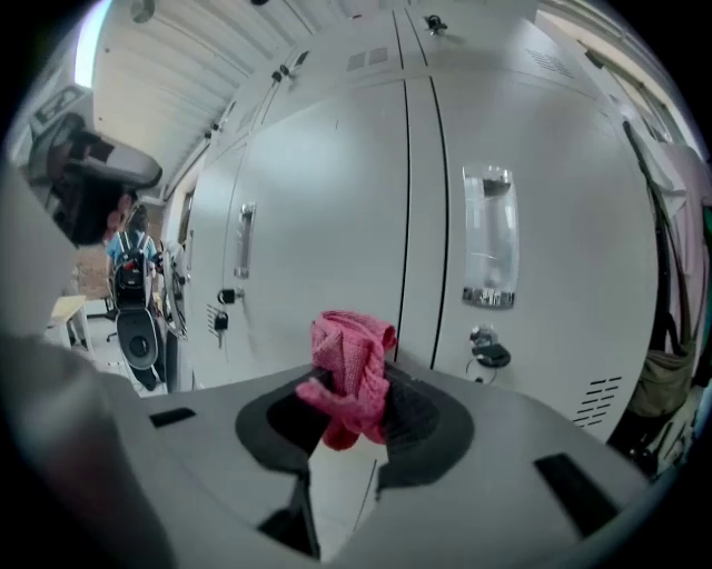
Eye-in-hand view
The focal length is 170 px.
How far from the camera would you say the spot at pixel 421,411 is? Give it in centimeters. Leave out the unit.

6.4

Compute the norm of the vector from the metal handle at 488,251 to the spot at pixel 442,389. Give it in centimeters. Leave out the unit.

10.1

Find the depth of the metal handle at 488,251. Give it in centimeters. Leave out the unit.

10.5

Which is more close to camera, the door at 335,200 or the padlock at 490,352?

padlock

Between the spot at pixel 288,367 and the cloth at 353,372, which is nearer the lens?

cloth at 353,372

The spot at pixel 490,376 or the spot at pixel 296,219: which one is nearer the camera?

spot at pixel 490,376

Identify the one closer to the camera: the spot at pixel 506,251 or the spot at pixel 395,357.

spot at pixel 506,251

